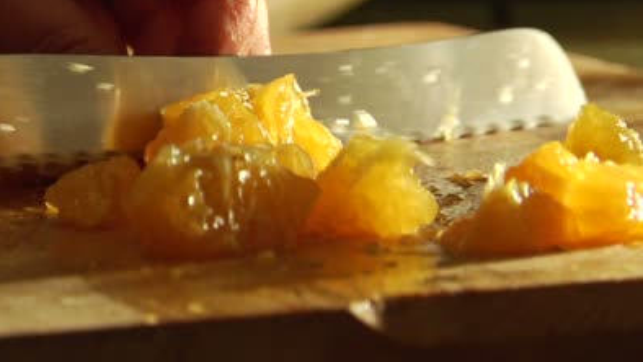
Input: How much distance separates the camera from the yellow fruit chunk at (x=248, y=121) (meters)? Leave out the unit.
Output: 0.517
Input: how long the sliced fruit pile at (x=248, y=180) in real life
(in meters) Leave out the unit.
Output: 0.088
Input: Give an estimate of the overall length of the yellow fruit chunk at (x=248, y=121). (in meters) Leave out the unit.
Output: 0.047
Input: What is the depth value of the sliced fruit pile at (x=248, y=180) (meters)? Leave out the unit.
Output: 0.473
